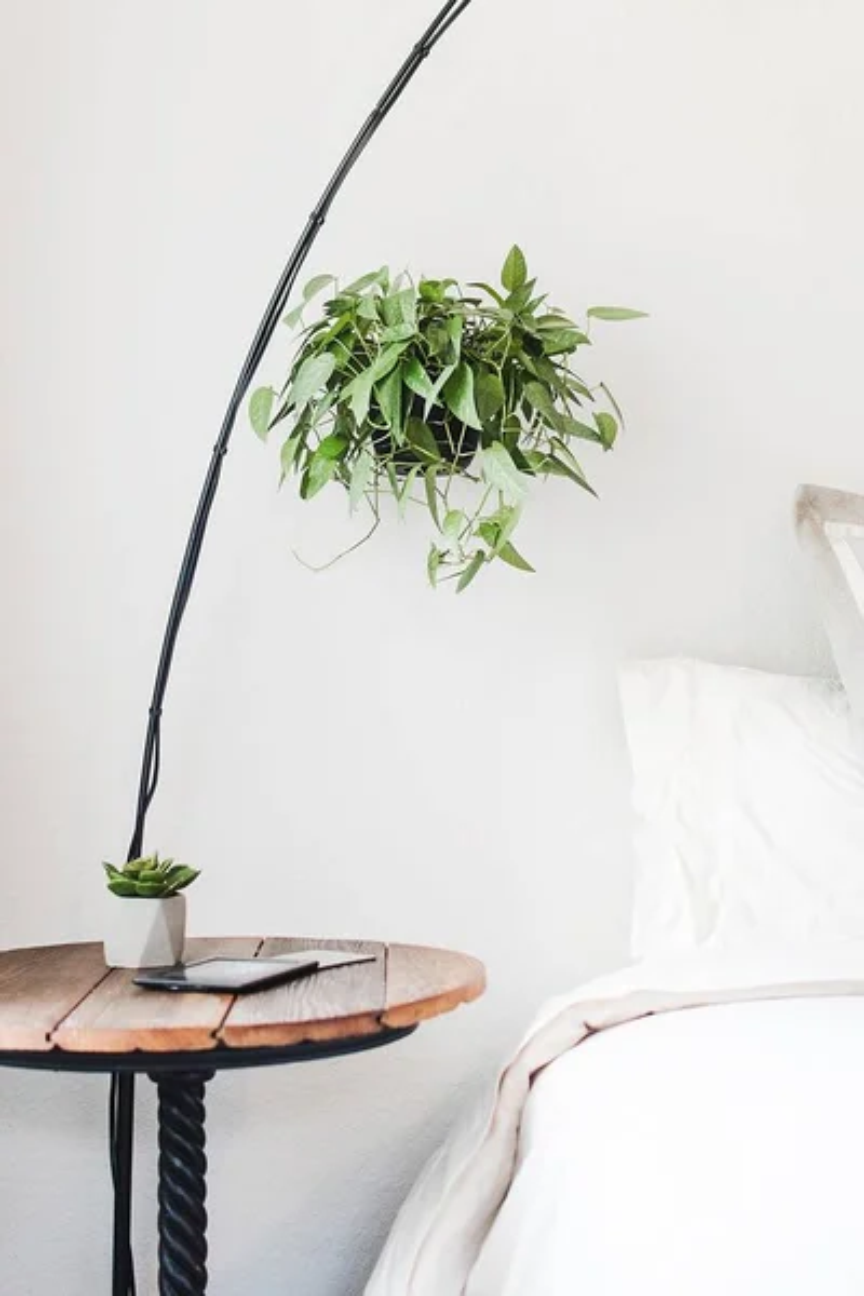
| the white square pot depth estimate | 5 feet. |
| the green foliage seen at (439, 402) z-depth | 6 feet. |
| the black smartphone depth estimate | 5 feet. |
| farther from lens, pixel (1, 1035) or the small succulent plant seen at (150, 878) | The small succulent plant seen at (150, 878). |
| more distant of pixel (843, 467) / the green leaf seen at (370, 379) | Pixel (843, 467). |
| depth to pixel (713, 342) | 7 feet. |
| distance between the white square pot seen at (145, 932) and the green foliage seen at (439, 402) | 2 feet. |
| est. distance the green leaf seen at (370, 379) to the black smartphone seen at (227, 975) | 2 feet. |
